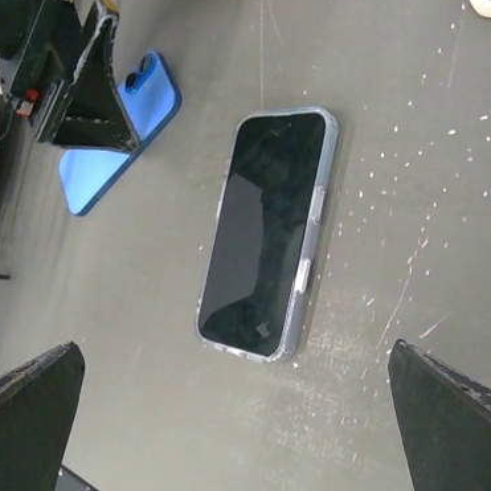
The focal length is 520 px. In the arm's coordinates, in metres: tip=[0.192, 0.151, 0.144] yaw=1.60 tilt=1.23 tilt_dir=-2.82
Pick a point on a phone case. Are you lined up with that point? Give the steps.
Phone case: pixel (297, 305)
Where the gripper would land if lowered vertically: (413, 379)
Error right in the picture: about -0.060 m
Error up in the picture: about 0.044 m
Picture right, in the arm's axes = (cos(yaw), sin(yaw)) = (cos(1.60), sin(1.60)) = (-0.029, 1.000)
Picture up, in the arm's axes = (-sin(yaw), cos(yaw)) = (-1.000, -0.029)
Move = error right * picture right + error up * picture up = -0.060 * (-0.029, 1.000) + 0.044 * (-1.000, -0.029) = (-0.042, -0.061) m
New position = tip + move = (0.192, 0.151) + (-0.042, -0.061) = (0.150, 0.090) m
Length of the move = sqrt((-0.042)^2 + (-0.061)^2) = 0.074 m
Lined up (within 0.02 m)? 0.074 >= 0.02, so no
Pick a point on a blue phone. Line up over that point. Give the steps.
Blue phone: pixel (150, 94)
Where the gripper would land if lowered vertically: (413, 379)
Error right in the picture: about -0.190 m
Error up in the picture: about 0.231 m
Picture right, in the arm's axes = (cos(yaw), sin(yaw)) = (cos(1.60), sin(1.60)) = (-0.029, 1.000)
Picture up, in the arm's axes = (-sin(yaw), cos(yaw)) = (-1.000, -0.029)
Move = error right * picture right + error up * picture up = -0.190 * (-0.029, 1.000) + 0.231 * (-1.000, -0.029) = (-0.225, -0.197) m
New position = tip + move = (0.192, 0.151) + (-0.225, -0.197) = (-0.033, -0.046) m
Length of the move = sqrt((-0.225)^2 + (-0.197)^2) = 0.299 m
Already lined up (within 0.02 m)? 0.299 >= 0.02, so no
